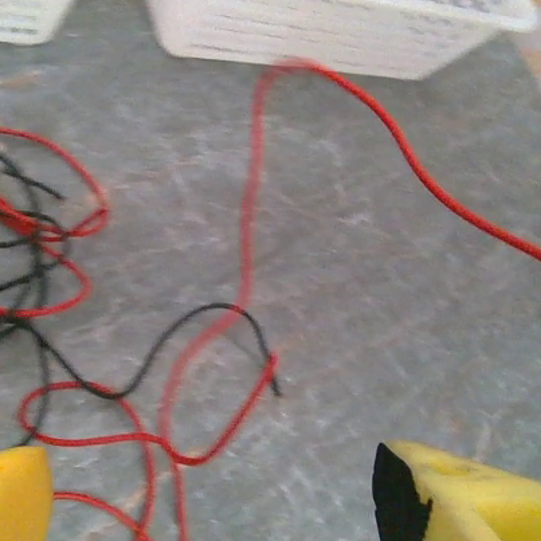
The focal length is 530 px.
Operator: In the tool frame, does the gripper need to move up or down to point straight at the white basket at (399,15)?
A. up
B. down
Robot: A.
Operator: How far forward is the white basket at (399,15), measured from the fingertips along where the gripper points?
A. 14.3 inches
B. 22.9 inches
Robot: A.
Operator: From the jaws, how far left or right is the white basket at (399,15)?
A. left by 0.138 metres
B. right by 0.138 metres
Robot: B.
